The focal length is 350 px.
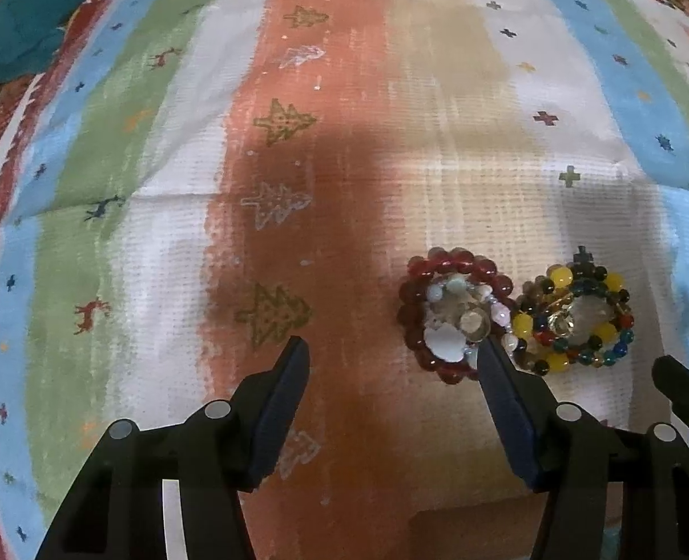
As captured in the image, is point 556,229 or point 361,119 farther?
point 361,119

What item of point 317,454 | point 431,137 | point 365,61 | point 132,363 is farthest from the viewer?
point 365,61

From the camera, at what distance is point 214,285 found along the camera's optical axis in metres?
0.19

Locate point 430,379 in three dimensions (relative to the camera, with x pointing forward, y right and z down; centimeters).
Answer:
(17.1, 4.3, 5.1)

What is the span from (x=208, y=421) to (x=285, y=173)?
16.3 centimetres

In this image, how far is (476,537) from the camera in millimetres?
143

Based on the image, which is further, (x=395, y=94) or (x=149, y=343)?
(x=395, y=94)

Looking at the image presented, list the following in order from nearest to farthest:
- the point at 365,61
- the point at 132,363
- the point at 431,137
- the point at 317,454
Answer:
1. the point at 317,454
2. the point at 132,363
3. the point at 431,137
4. the point at 365,61

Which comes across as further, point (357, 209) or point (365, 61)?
point (365, 61)

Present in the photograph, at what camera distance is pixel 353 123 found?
0.701 feet

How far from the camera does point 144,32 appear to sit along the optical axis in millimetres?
272

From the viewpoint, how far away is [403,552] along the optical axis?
0.14 metres

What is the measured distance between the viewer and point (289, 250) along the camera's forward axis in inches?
7.55

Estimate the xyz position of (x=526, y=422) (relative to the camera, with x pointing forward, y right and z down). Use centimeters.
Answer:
(7.1, 4.2, 3.5)

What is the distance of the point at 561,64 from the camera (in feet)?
0.73

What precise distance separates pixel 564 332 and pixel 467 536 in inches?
5.08

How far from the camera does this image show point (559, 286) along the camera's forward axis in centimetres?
17.8

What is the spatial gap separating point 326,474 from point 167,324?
118mm

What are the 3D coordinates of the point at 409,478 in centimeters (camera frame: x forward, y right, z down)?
(15.8, 3.0, 10.2)

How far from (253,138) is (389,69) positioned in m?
0.11

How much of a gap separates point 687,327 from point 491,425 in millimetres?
167

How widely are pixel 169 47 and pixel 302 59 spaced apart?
0.495 ft

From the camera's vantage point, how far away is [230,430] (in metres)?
0.08
